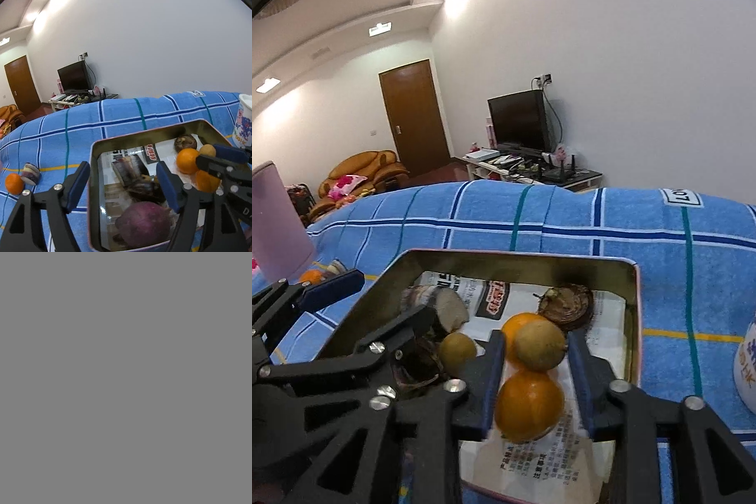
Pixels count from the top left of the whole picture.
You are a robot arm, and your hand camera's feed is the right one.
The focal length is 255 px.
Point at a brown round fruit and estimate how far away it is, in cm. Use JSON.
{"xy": [539, 346], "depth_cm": 10.8}
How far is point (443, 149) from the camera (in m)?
3.90
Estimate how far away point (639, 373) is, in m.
0.10
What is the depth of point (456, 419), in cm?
6.3
